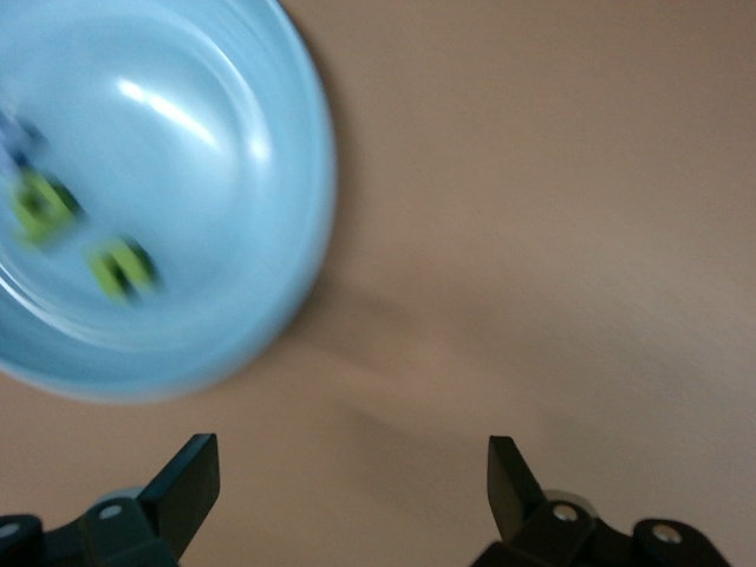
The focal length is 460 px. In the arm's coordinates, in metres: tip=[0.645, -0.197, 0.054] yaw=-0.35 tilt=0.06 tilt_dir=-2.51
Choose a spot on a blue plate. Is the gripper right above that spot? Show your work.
Blue plate: pixel (177, 111)
Where the gripper would land: (364, 400)
Gap right in the image ≈ -0.078 m
Gap up in the image ≈ 0.135 m
Image right, in the arm's axes = (cos(yaw), sin(yaw)) = (cos(-0.35), sin(-0.35)) = (0.939, -0.343)
Image up, in the arm's axes = (-sin(yaw), cos(yaw)) = (0.343, 0.939)
Move = gap right × image right + gap up × image up = -0.078 × (0.939, -0.343) + 0.135 × (0.343, 0.939) = (-0.027, 0.154) m
Target = tip + move = (0.645, -0.197) + (-0.027, 0.154) = (0.618, -0.043) m
Distance to move = √((-0.027)² + 0.154²) = 0.156 m
Lined up (within 0.02 m)? 0.156 ≥ 0.02, so no
